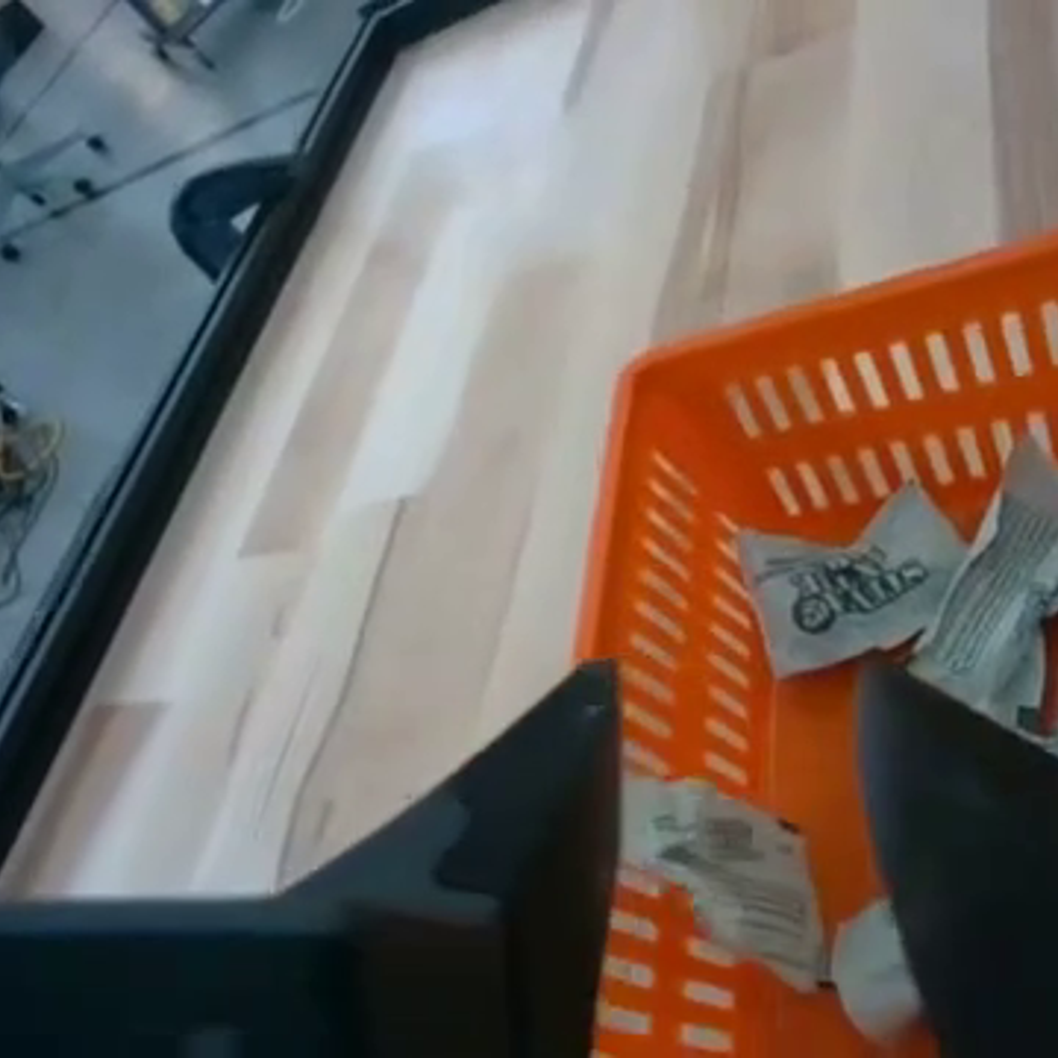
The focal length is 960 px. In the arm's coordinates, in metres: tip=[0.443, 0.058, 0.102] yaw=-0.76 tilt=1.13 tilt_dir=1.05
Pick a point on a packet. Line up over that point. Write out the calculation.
Packet: at (844, 601)
Going straight down, the gripper lands at: (928, 939)
Gap right in the image ≈ -0.001 m
Gap up in the image ≈ 0.062 m
Image right, in the arm's axes = (cos(yaw), sin(yaw)) = (cos(-0.76), sin(-0.76)) = (0.725, -0.689)
Image up, in the arm's axes = (-sin(yaw), cos(yaw)) = (0.689, 0.725)
Move = gap right × image right + gap up × image up = -0.001 × (0.725, -0.689) + 0.062 × (0.689, 0.725) = (0.042, 0.046) m
Target = tip + move = (0.443, 0.058) + (0.042, 0.046) = (0.485, 0.104) m
Distance to move = √(0.042² + 0.046²) = 0.062 m
Already lined up (within 0.02 m)? 0.062 ≥ 0.02, so no
